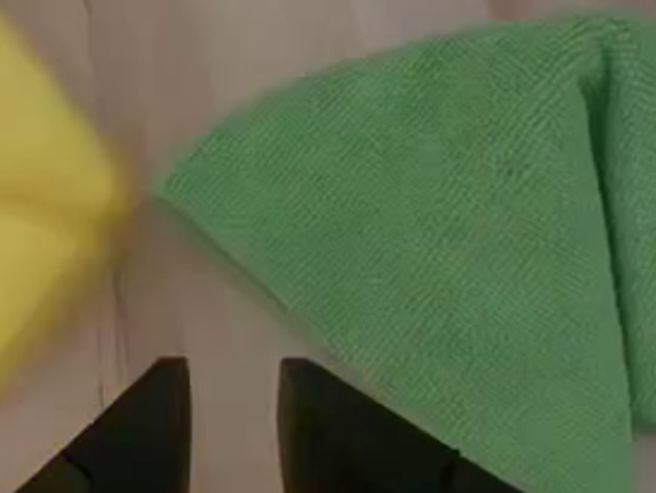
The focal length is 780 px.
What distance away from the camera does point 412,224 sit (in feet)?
0.734

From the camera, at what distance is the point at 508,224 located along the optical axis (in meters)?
0.217

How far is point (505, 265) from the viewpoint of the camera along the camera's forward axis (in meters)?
0.218

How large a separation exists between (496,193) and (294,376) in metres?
0.129

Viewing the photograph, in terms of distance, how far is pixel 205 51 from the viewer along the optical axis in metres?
0.270

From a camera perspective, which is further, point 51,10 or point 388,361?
point 51,10

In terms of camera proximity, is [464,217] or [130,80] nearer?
[464,217]

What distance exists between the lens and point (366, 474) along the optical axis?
0.073 metres

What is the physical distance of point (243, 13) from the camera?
27.2cm

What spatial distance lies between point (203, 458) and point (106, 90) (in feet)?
0.430

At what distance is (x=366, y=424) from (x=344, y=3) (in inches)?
8.33

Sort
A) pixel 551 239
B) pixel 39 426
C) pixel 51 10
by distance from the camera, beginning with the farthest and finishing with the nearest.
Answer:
pixel 51 10, pixel 39 426, pixel 551 239

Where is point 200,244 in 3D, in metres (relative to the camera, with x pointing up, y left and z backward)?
(0.001, 0.043, -0.255)

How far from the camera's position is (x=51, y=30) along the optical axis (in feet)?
0.901

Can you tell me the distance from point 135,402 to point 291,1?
21.2cm

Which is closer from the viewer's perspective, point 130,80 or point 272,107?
point 272,107

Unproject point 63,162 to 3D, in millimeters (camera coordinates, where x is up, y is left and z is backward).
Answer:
(28, 86, -245)

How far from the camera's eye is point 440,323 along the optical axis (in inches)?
8.74

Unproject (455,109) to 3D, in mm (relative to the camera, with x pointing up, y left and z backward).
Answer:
(37, -33, -221)

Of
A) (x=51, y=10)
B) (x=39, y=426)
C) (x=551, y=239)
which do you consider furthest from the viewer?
(x=51, y=10)

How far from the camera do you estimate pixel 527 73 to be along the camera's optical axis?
0.219 metres

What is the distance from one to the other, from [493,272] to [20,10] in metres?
0.193

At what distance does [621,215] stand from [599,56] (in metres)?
0.041
